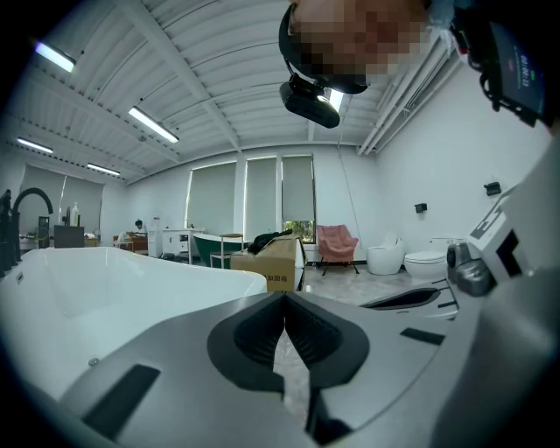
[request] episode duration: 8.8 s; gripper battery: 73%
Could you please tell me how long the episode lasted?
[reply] The episode lasted 8.8 seconds.
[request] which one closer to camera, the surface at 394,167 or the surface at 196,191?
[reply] the surface at 394,167
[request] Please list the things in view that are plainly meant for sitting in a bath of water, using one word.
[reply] Bathtub
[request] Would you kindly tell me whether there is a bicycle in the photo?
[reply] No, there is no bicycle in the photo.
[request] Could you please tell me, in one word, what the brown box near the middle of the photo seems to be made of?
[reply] Cardboard
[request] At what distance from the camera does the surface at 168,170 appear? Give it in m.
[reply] 3.29 m
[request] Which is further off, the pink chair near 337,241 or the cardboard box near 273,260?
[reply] the pink chair
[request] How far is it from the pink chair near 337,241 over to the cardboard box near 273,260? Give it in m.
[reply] 1.53 m
